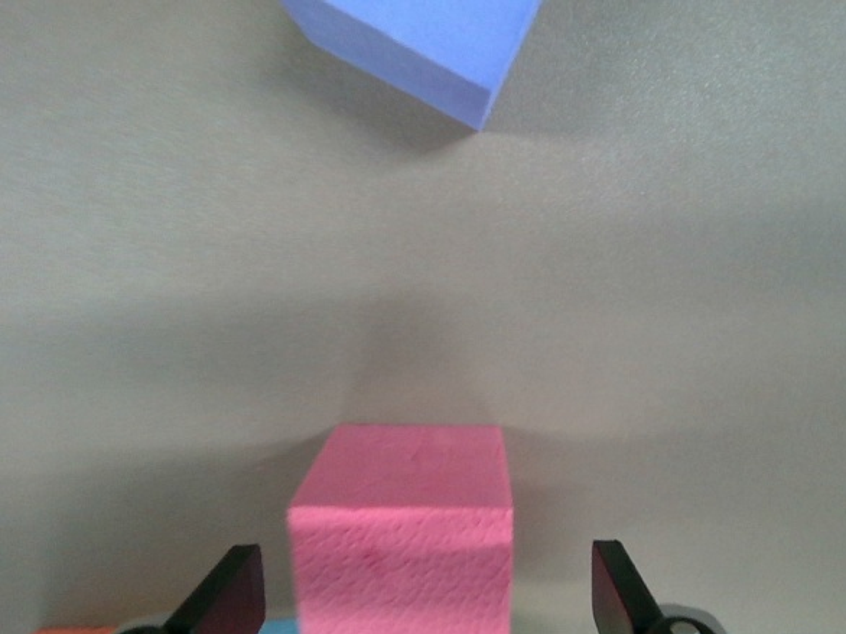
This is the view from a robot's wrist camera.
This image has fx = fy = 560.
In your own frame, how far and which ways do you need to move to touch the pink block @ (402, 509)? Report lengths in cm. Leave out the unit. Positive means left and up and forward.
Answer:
0.5, 2.3, -2.3
